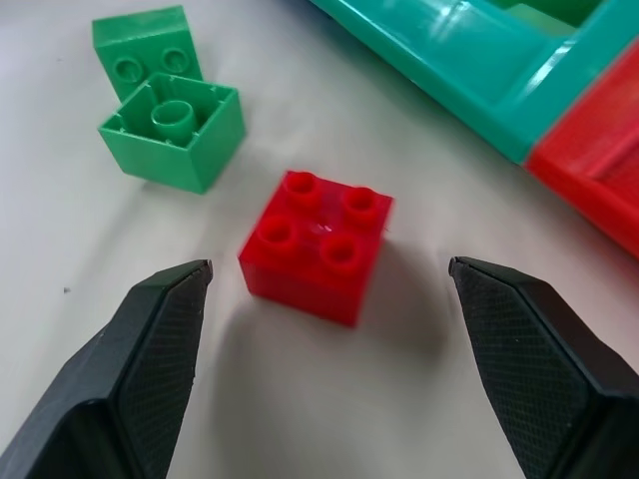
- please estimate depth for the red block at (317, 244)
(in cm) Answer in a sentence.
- Relative to the camera, the red block at (317, 244) sits at a depth of 9.6 cm.
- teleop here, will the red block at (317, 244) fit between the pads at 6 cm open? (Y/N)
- Y.
